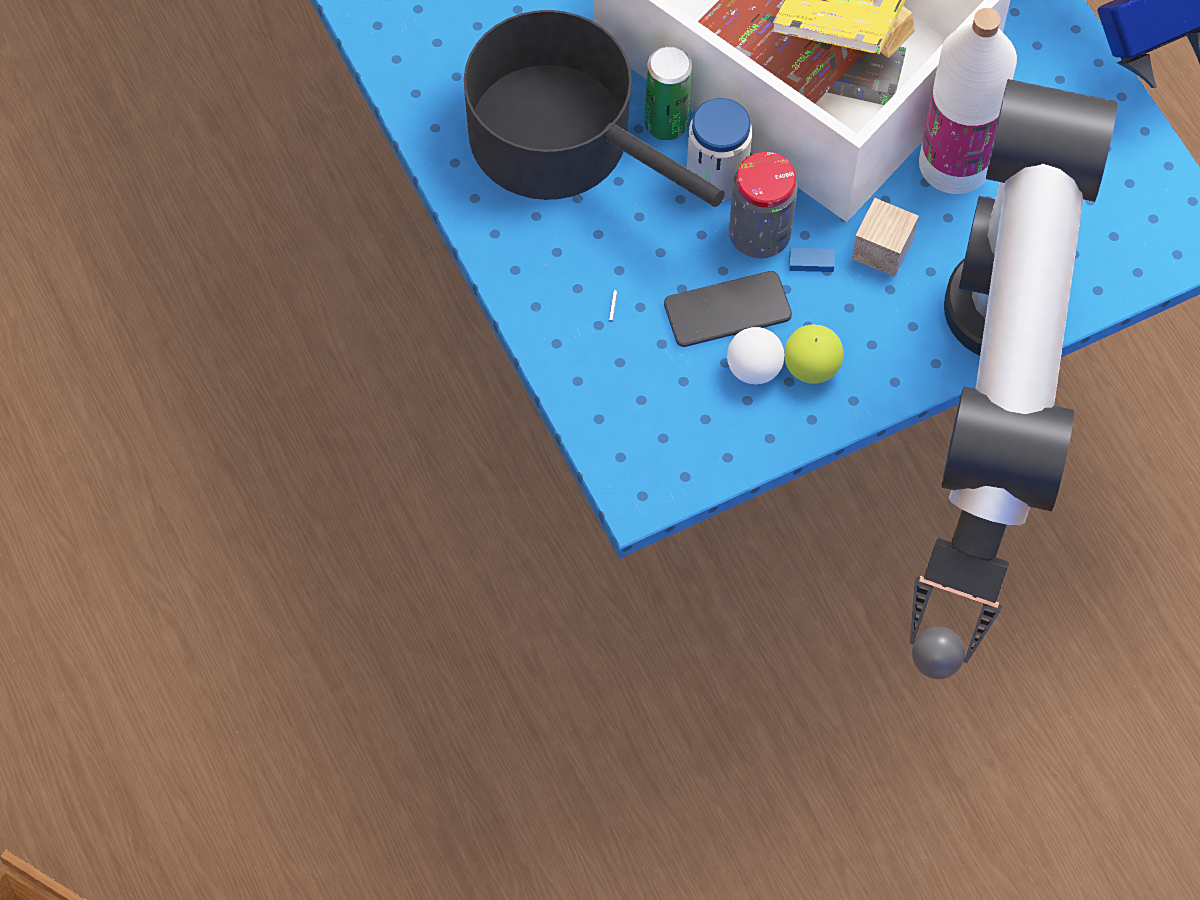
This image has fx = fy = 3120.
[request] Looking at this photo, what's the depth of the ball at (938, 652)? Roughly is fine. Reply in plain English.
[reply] 3.3 m from the camera.
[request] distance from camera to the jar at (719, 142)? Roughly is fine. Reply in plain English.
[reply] I'd estimate 3.7 m.
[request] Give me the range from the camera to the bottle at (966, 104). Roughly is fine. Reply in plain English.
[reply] 3.6 m or so.
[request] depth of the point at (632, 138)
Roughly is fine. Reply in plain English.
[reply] Around 3.7 m.
